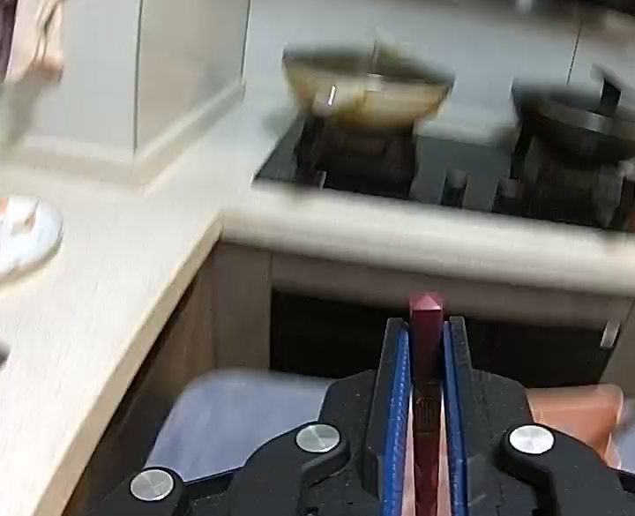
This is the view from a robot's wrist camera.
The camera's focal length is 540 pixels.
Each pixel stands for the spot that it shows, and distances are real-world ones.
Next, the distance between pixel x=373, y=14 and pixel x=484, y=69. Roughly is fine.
29 cm

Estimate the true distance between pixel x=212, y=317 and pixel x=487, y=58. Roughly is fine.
Somewhere around 85 cm.

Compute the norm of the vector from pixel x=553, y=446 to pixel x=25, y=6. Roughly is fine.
It comes to 80 cm.

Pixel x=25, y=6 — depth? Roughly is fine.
About 62 cm from the camera.

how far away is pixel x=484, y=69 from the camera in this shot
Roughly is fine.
It's about 118 cm away.

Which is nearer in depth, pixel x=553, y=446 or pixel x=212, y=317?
The nearer one is pixel x=553, y=446.

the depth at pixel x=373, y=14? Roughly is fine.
Close to 116 cm.

